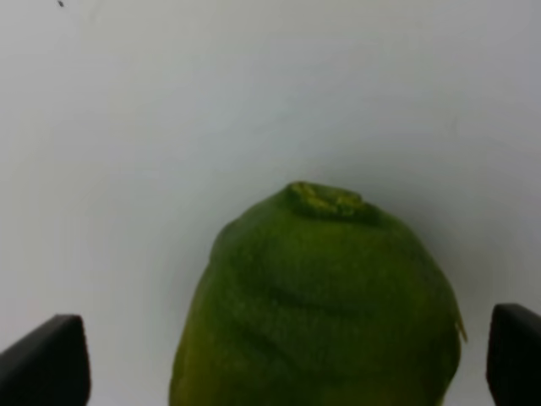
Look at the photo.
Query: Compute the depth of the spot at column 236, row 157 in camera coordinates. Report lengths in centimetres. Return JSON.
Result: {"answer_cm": 14.4}
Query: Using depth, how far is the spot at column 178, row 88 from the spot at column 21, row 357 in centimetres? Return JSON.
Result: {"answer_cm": 7.9}
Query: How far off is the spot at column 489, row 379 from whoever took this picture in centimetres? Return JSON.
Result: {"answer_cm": 11.9}
